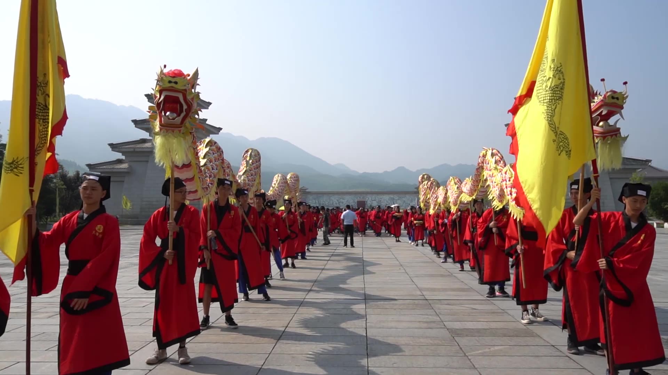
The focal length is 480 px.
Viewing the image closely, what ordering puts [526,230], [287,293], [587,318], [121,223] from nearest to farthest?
[587,318] → [526,230] → [287,293] → [121,223]

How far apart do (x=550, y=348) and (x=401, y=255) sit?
1089 cm

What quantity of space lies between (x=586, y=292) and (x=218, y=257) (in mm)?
4142

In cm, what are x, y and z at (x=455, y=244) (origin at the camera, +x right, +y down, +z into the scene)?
(309, 145, 1218)

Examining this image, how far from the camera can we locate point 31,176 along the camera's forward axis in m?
3.39

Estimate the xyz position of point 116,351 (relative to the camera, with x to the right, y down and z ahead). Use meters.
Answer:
(-1.66, 1.25, 3.64)

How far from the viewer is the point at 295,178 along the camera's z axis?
1750cm

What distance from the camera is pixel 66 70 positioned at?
3826 mm

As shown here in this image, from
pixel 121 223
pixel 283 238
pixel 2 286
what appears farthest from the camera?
pixel 121 223

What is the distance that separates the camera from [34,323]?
20.5ft

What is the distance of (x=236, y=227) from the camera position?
248 inches

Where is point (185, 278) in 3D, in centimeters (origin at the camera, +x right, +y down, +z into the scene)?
(-149, 92, 480)

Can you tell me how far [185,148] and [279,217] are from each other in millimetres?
6438

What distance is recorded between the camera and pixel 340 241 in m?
23.9

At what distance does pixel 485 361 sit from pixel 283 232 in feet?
24.9

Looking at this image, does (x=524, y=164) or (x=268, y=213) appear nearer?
(x=524, y=164)

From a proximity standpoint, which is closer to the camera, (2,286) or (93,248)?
(2,286)

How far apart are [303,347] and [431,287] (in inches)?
174

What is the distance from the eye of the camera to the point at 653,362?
3.91m

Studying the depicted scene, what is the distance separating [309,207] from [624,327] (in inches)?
601

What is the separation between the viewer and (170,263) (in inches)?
189

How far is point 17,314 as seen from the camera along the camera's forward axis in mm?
6898

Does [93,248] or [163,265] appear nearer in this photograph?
[93,248]
